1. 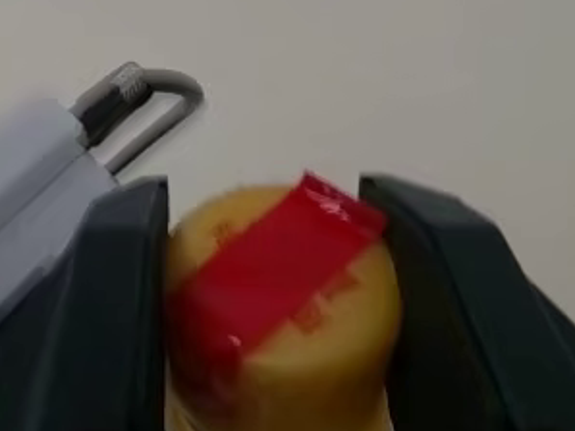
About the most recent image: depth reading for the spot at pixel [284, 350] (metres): 0.08
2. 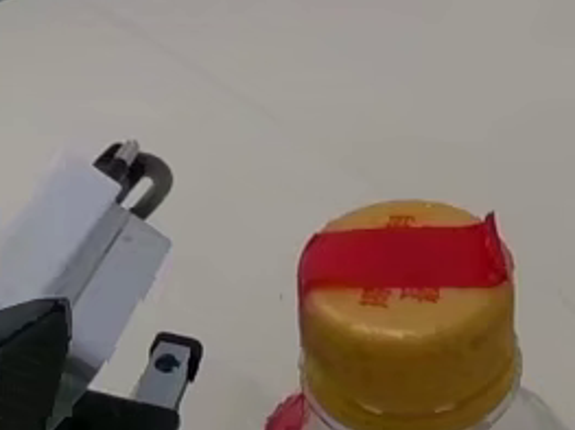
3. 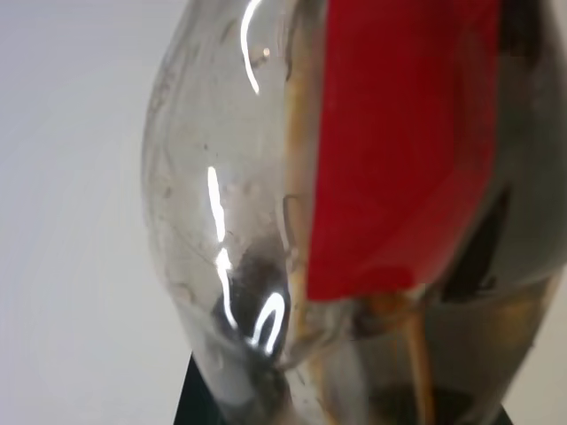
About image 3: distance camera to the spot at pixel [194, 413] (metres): 0.07
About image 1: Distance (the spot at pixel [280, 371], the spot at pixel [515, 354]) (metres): 0.02
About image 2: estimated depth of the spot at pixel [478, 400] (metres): 0.11
